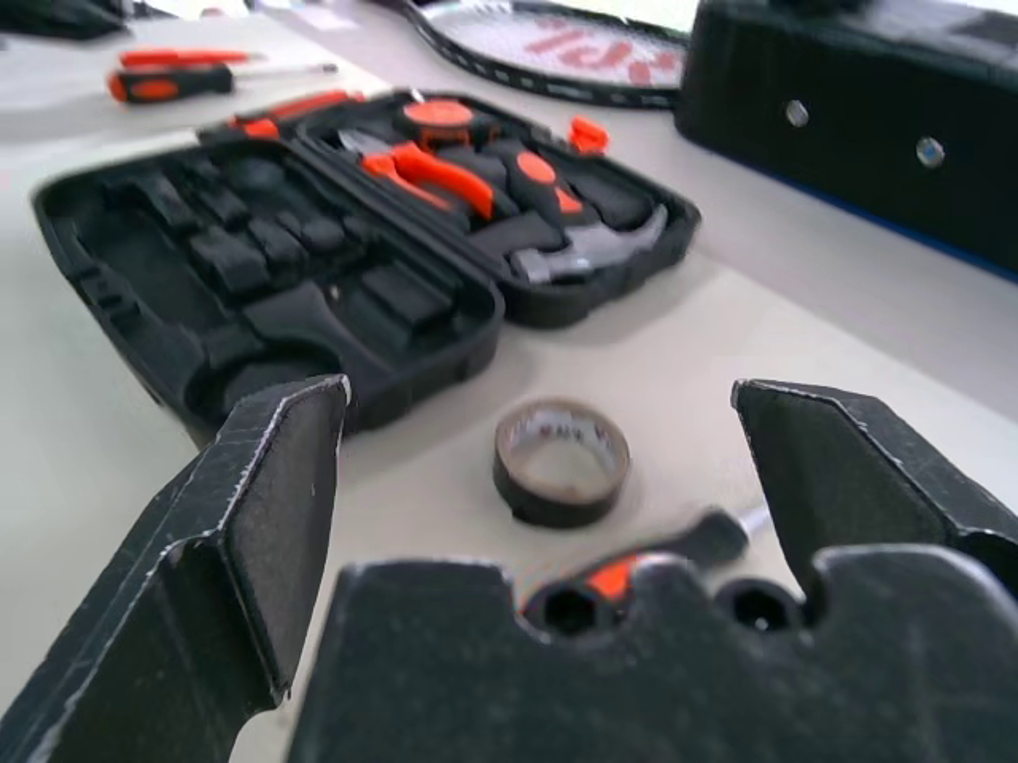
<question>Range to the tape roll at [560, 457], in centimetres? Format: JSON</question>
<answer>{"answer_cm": 24.0}</answer>
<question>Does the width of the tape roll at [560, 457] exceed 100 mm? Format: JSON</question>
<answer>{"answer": false}</answer>
